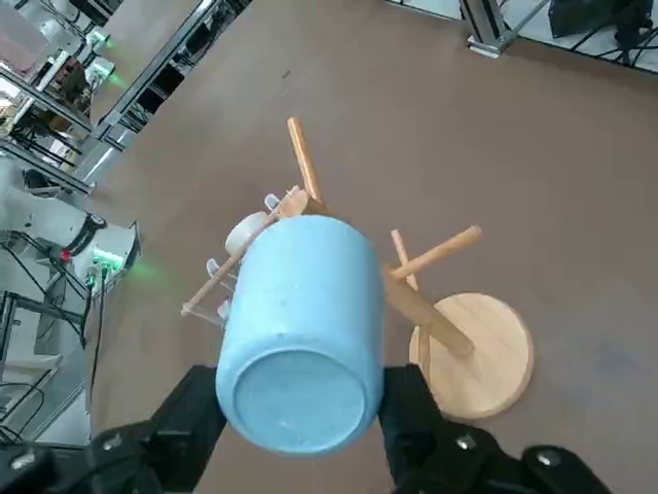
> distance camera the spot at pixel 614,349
40.2 cm
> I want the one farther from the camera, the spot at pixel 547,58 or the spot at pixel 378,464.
the spot at pixel 547,58
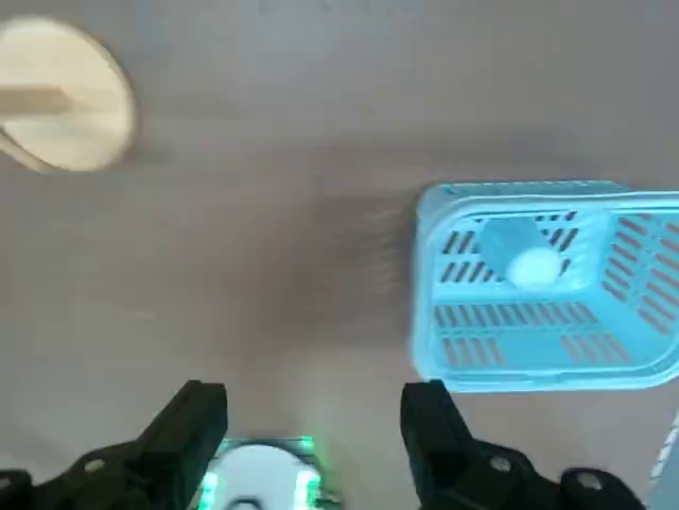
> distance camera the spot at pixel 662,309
42.9 cm
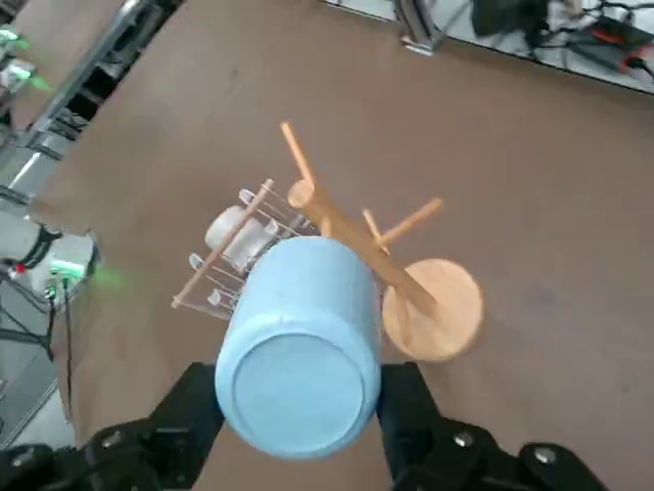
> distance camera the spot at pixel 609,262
48.2 cm
